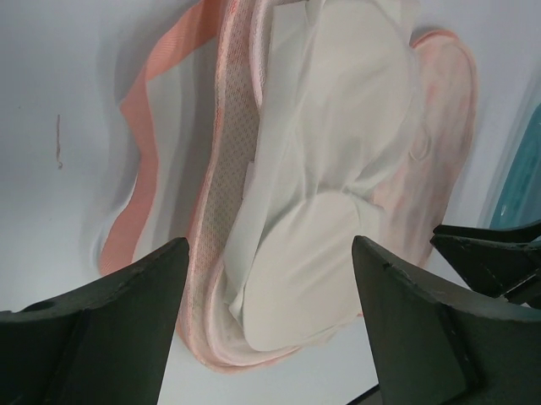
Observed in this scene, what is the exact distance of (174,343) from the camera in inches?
9.07

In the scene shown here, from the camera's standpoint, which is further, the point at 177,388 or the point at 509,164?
the point at 509,164

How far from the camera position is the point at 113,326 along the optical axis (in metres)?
0.080

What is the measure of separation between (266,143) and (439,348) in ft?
0.450

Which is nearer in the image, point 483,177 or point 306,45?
point 306,45

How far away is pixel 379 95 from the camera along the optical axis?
0.240 m

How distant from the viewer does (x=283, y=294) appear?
241 mm

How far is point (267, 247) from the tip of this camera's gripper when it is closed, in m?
0.059

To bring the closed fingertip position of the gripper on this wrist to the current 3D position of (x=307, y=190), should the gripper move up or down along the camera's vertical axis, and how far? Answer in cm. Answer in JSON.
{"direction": "up", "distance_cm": 2.7}

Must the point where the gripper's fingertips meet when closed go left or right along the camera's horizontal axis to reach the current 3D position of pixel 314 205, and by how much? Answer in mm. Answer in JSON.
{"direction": "right", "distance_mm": 29}

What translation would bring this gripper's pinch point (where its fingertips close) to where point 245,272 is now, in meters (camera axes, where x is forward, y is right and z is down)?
(0.052, -0.015, 0.023)

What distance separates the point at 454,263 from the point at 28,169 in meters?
0.384

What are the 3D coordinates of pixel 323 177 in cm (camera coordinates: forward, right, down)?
(21.9, 3.3, -1.8)

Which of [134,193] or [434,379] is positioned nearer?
[434,379]

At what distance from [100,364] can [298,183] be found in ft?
0.497

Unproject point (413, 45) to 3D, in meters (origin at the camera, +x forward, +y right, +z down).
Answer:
(0.295, 0.127, -0.145)

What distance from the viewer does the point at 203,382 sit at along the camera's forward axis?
0.850ft

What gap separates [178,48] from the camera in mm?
172

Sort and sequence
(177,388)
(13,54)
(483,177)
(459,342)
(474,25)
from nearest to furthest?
(459,342) → (13,54) → (177,388) → (474,25) → (483,177)

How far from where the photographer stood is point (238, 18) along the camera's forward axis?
0.165 meters

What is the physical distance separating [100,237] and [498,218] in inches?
26.32

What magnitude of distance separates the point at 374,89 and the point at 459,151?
24.9 centimetres

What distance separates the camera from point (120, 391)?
0.085 meters

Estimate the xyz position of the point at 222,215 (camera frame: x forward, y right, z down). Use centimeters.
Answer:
(20.3, -3.1, 0.6)

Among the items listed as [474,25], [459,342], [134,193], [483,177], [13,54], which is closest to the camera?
[459,342]

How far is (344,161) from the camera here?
0.757 ft

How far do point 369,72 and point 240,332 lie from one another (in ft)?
0.693
